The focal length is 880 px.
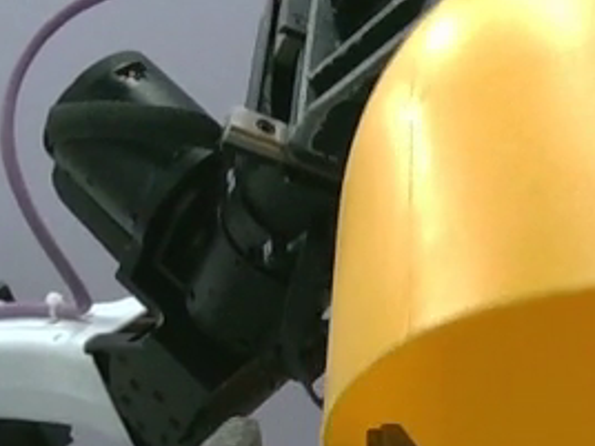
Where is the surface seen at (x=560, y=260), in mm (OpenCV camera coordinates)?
(34, 5, 111)

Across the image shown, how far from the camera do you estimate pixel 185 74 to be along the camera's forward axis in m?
0.769

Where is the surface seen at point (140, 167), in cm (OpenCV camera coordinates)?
(-5.8, -2.0, 33.3)

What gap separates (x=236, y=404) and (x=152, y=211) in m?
0.095

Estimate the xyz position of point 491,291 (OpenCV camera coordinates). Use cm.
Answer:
(2.5, 0.9, 11.3)

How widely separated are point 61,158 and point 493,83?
0.246 metres

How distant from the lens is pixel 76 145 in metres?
0.339

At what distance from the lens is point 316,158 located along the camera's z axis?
0.784ft

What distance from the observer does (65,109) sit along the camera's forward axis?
13.46 inches

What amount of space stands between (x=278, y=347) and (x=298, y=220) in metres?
0.073

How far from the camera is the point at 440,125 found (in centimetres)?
13.7

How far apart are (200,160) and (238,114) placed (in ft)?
0.268

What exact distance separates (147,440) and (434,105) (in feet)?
0.951

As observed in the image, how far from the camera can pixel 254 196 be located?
29.9 centimetres

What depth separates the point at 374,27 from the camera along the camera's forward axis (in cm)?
23.1

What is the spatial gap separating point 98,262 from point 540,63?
2.328 feet

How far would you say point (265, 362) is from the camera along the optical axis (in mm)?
356

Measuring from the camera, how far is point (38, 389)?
1.442ft
